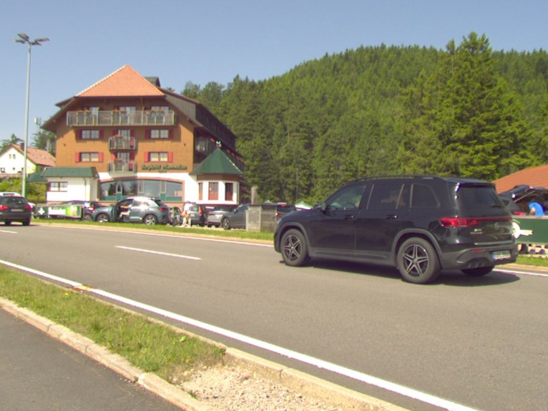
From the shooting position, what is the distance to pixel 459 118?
69265 millimetres

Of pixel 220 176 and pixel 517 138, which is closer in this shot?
pixel 517 138

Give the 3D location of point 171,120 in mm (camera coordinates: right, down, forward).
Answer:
(-12772, -10332, 73585)

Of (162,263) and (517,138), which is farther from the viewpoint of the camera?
(517,138)

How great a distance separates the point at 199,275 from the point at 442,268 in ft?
13.2

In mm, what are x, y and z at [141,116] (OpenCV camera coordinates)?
(-16537, -10921, 73956)

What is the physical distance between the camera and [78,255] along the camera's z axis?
1378 cm

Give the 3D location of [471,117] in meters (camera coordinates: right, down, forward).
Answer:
(22.04, -9.55, 66.77)

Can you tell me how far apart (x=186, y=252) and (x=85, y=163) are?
6651 centimetres

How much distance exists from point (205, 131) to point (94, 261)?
64.2 metres

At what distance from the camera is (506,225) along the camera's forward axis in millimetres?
8331

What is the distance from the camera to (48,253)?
14.2 meters

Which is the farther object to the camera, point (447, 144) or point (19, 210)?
point (447, 144)

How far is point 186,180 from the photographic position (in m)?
75.0

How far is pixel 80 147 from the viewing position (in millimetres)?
76313

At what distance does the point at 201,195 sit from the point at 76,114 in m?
18.8

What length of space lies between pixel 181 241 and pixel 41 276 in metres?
8.52

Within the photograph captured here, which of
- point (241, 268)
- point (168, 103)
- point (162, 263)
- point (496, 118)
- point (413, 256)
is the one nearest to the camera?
point (413, 256)

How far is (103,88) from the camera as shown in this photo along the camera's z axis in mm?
75186

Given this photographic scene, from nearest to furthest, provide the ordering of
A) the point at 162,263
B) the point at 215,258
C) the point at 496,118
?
the point at 162,263
the point at 215,258
the point at 496,118

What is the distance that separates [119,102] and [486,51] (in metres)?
44.6

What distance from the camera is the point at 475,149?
207ft

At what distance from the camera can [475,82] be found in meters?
63.0
